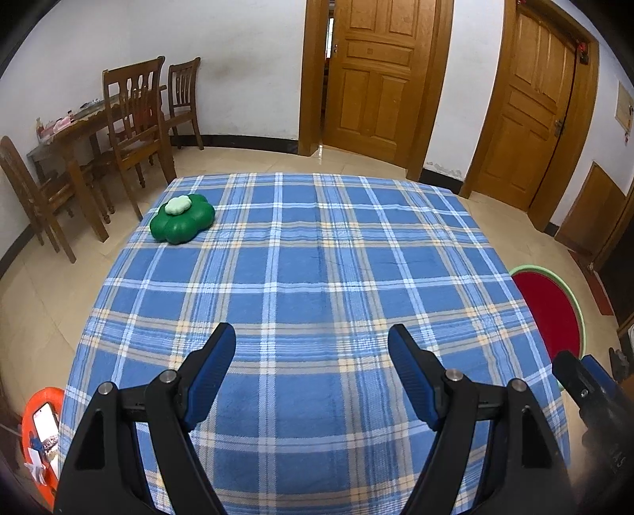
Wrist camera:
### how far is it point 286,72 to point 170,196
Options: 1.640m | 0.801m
1.640m

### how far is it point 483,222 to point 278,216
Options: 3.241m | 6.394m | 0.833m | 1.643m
1.643m

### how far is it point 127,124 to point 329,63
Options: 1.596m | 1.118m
1.596m

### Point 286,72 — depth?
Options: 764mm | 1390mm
1390mm

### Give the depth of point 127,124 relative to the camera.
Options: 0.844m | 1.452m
0.844m

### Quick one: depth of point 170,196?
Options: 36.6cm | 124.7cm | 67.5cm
36.6cm

